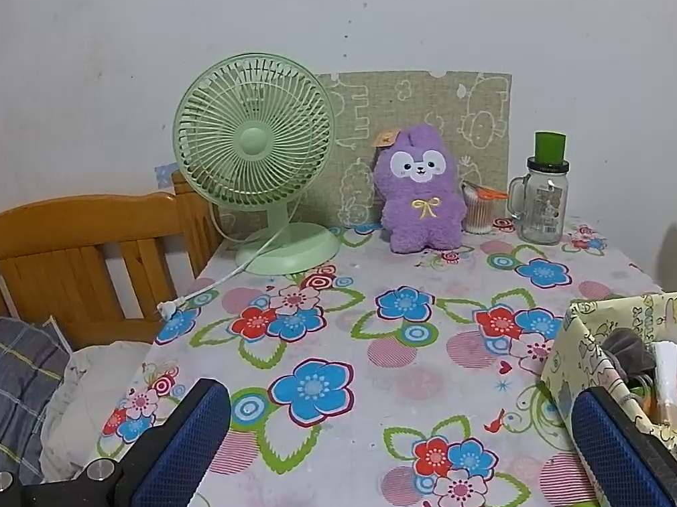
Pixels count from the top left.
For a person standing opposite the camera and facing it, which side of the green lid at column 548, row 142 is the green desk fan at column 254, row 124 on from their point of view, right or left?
right
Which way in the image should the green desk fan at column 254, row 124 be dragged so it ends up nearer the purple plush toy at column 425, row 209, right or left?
right
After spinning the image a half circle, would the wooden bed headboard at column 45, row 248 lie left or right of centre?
right
